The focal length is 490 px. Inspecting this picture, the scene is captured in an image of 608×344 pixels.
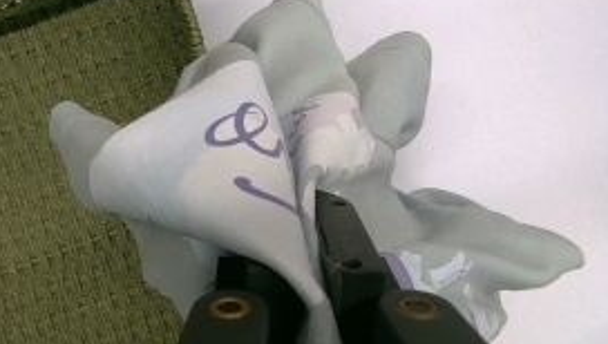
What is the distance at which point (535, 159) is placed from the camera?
425 mm

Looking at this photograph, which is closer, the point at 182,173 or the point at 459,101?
the point at 182,173

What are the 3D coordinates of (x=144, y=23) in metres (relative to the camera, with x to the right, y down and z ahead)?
(-0.123, -0.114, 0.368)

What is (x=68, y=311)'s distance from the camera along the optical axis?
0.341 metres

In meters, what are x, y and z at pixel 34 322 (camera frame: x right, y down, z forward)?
(-0.202, 0.113, 0.336)

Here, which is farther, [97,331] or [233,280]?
[97,331]

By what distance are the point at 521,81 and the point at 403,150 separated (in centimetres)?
11.7

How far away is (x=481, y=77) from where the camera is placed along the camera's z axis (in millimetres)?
422

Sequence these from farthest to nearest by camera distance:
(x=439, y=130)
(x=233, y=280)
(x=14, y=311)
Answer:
(x=439, y=130) > (x=14, y=311) > (x=233, y=280)

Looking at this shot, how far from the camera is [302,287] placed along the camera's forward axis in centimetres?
8.4

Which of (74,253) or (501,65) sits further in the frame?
(501,65)

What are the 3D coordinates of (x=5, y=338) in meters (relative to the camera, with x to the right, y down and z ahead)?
(-0.223, 0.124, 0.331)

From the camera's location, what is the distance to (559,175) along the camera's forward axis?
428 mm

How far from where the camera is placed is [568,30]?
1.439 feet

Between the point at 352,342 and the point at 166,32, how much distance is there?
0.339m

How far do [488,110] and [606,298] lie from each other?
18.6 cm

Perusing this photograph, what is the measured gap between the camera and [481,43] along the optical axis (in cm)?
42.4

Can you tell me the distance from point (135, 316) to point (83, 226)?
3.08 inches

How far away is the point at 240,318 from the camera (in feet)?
0.230

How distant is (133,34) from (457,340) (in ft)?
1.180

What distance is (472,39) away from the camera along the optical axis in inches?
16.64

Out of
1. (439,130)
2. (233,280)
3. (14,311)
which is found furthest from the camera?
(439,130)
